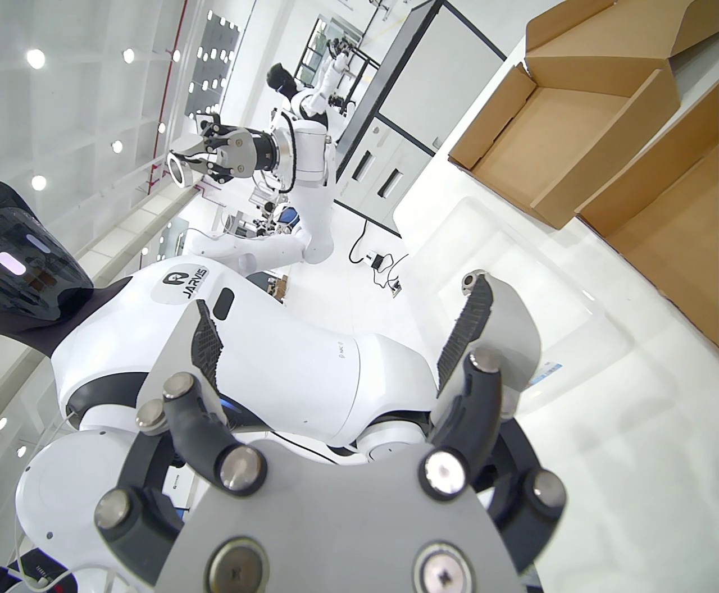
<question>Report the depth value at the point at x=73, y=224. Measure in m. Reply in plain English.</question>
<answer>In this image, the depth of the point at x=73, y=224 is roughly 4.377 metres.</answer>
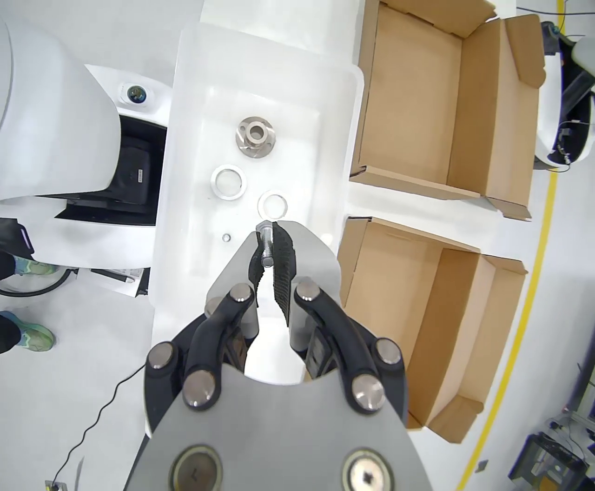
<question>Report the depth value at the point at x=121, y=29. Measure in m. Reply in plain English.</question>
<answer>In this image, the depth of the point at x=121, y=29 is roughly 0.782 metres.</answer>
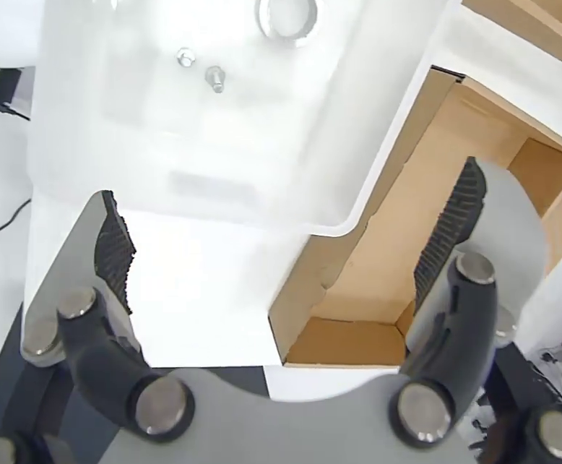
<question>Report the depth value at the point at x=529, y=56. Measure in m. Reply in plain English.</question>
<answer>In this image, the depth of the point at x=529, y=56 is roughly 0.311 metres.</answer>
